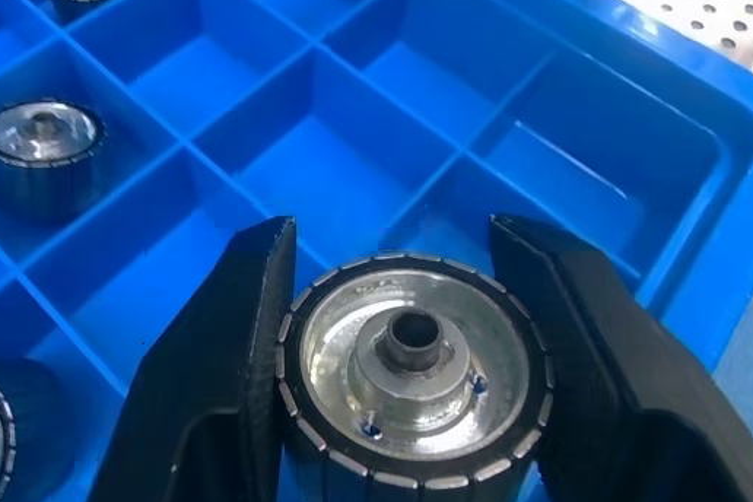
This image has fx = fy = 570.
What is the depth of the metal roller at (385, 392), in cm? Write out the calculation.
Real size ≈ 3.6 cm
Endpoints: (279, 392), (550, 392)
Apparent size = 550 − 279 = 271 px
Distance from the camera = focal length × real size ÷ apparent size = 570 × 3.6 ÷ 271 = 7.6 cm
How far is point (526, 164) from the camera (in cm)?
19.3
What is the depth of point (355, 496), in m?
0.071
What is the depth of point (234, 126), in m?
0.171
